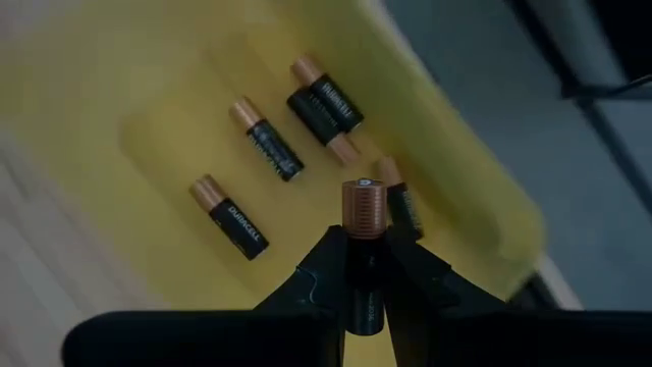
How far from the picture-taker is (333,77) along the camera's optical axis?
188mm

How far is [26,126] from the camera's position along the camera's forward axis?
0.17m

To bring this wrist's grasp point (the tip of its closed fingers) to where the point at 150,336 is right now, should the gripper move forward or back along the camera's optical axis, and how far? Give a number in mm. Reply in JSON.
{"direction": "back", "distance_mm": 75}

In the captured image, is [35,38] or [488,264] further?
[35,38]

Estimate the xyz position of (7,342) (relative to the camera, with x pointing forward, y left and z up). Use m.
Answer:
(0.158, 0.154, -0.075)

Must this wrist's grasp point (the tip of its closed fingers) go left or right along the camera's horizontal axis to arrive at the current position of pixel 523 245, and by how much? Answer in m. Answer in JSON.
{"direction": "right", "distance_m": 0.071}

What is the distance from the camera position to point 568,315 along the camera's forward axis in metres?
0.03

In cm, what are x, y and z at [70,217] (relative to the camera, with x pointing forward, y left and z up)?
(16.6, 13.1, -1.6)

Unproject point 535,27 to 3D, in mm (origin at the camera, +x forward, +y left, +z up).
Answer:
(1165, -735, 567)

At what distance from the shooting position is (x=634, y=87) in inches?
46.92

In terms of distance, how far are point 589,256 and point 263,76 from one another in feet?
4.40

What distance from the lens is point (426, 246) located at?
186 mm

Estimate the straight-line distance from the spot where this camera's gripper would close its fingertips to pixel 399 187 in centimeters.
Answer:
7.7

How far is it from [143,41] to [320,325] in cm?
19.6

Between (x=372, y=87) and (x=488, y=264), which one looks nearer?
(x=488, y=264)

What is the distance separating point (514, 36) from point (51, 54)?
1.35 meters

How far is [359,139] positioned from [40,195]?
168mm

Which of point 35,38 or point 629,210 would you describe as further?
point 629,210

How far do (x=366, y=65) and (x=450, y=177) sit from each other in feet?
0.22

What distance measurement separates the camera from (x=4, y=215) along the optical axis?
6.37 inches

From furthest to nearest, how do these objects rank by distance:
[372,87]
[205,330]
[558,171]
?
1. [558,171]
2. [372,87]
3. [205,330]

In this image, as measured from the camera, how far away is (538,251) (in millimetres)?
133

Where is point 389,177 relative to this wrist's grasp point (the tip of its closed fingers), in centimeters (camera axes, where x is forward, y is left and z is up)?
(7.0, -2.2, 2.3)

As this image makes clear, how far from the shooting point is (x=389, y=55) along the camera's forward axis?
0.452 ft

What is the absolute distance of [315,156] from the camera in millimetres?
186

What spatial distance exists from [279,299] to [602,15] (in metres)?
1.65

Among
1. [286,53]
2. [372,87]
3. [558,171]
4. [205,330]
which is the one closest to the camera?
[205,330]
